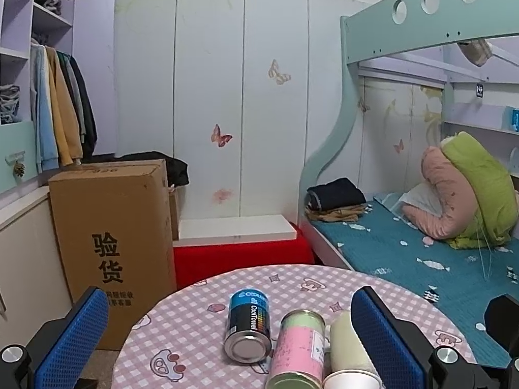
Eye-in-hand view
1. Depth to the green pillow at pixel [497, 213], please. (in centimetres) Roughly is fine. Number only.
115
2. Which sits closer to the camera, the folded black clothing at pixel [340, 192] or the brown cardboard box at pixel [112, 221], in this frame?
brown cardboard box
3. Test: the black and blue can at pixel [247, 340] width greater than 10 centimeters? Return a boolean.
False
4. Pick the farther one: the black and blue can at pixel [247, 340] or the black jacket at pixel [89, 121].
black jacket
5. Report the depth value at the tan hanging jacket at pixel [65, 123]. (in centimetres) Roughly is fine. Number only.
123
